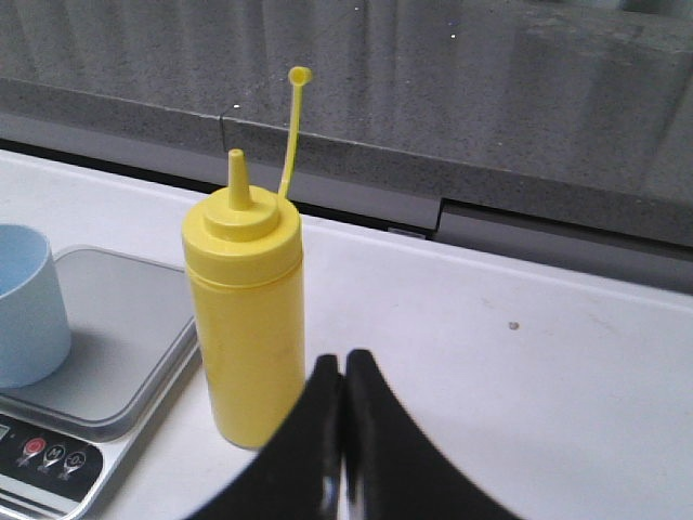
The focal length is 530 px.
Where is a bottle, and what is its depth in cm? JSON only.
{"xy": [246, 304], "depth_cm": 27.2}
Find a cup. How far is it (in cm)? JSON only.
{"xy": [27, 304], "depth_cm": 29.6}
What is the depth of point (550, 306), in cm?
47.0
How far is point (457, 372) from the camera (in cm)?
40.9
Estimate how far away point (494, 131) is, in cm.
52.2
